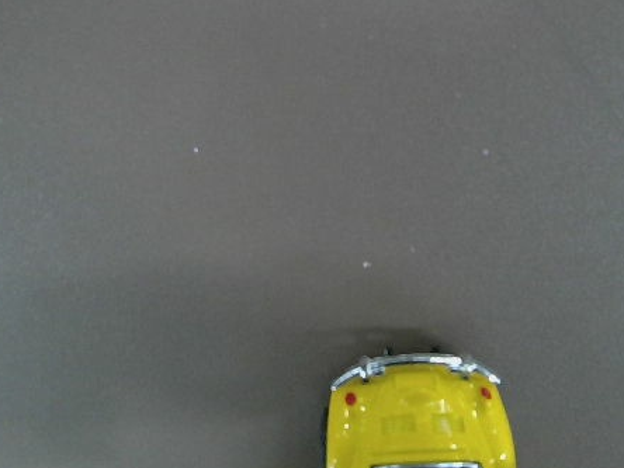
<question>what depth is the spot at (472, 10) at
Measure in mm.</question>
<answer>approx. 171 mm</answer>
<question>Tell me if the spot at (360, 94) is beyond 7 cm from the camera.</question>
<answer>yes</answer>
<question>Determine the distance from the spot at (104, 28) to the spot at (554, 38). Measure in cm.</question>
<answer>approx. 12.3 cm</answer>
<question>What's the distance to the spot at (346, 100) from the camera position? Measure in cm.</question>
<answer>approx. 17.7 cm</answer>
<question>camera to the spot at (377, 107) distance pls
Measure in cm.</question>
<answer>approx. 17.7 cm</answer>
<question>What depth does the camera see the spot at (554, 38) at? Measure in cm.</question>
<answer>approx. 17.2 cm</answer>
